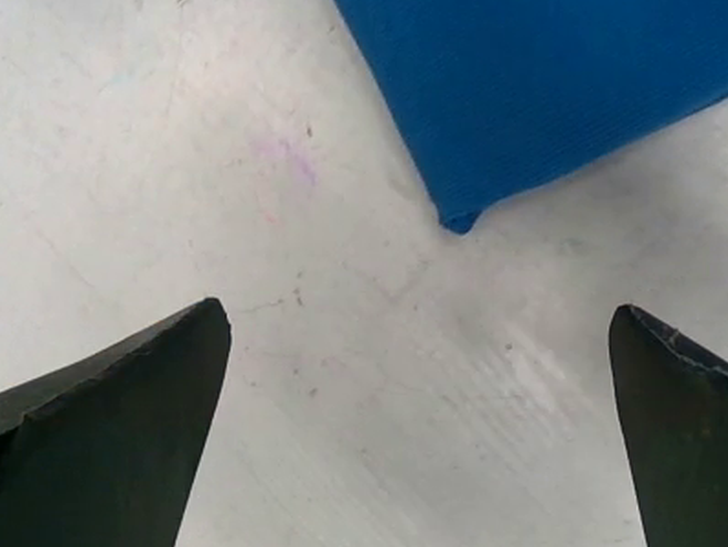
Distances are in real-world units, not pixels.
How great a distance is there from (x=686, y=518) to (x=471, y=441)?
0.445 feet

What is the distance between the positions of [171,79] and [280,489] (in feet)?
0.498

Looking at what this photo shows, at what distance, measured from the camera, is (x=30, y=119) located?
0.289 meters

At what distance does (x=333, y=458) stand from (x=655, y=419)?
156 millimetres

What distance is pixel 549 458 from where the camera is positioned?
224 millimetres

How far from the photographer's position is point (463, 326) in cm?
23.0

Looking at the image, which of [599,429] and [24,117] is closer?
[599,429]

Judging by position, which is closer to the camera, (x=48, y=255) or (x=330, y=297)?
(x=330, y=297)

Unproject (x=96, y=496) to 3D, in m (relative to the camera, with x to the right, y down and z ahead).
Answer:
(-0.035, 0.030, 0.101)

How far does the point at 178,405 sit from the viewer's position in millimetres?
129

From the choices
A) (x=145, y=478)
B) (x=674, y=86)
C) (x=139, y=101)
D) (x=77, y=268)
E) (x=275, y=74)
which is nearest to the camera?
(x=145, y=478)

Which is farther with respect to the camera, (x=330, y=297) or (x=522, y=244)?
(x=330, y=297)

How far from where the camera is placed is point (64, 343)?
0.975 feet

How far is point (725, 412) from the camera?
0.283ft

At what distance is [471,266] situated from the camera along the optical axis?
0.226 metres

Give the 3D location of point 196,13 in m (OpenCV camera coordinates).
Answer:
(-0.058, -0.091, 0.253)

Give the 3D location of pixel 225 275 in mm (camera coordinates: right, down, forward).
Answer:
(-49, 0, 263)

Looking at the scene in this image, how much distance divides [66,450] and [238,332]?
171mm

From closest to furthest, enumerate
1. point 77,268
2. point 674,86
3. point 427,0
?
point 674,86
point 427,0
point 77,268

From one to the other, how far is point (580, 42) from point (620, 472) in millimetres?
129

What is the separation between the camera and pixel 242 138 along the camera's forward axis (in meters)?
0.253

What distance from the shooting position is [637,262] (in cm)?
20.5

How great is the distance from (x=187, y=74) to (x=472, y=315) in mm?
132
